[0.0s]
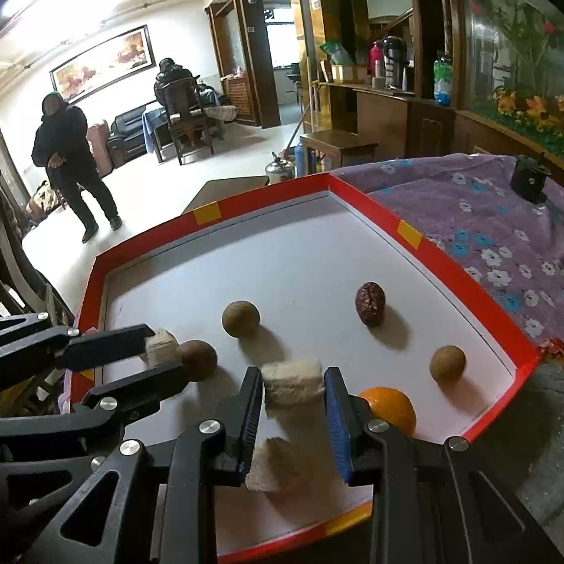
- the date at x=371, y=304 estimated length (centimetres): 2.9
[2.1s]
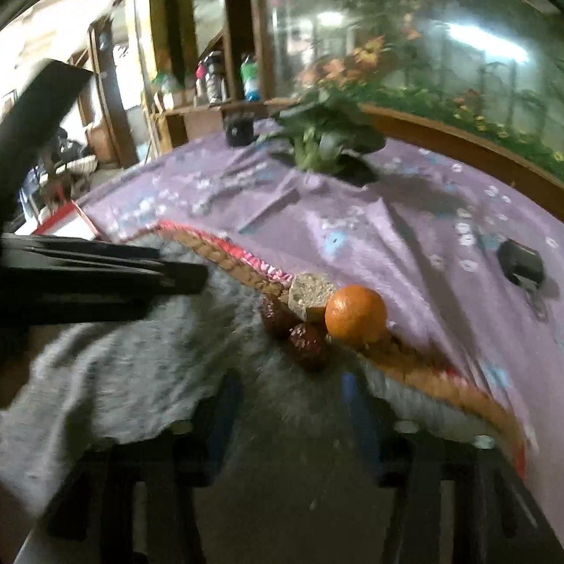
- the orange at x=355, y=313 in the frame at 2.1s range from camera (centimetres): 13.4
